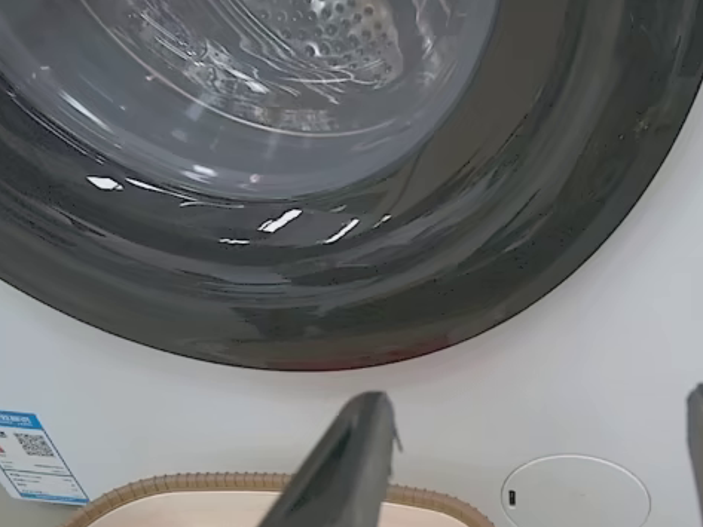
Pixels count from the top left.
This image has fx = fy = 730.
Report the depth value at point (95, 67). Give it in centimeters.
45.9 cm from the camera.
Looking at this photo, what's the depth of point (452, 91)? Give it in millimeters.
It's 362 mm away.
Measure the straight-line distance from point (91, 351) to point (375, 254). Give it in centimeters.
I'd say 24.5 cm.
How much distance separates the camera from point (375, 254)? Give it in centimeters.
I'd say 41.4 cm.
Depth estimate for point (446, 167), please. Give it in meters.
It's roughly 0.374 m from the lens.
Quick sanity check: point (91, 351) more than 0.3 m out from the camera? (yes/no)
yes
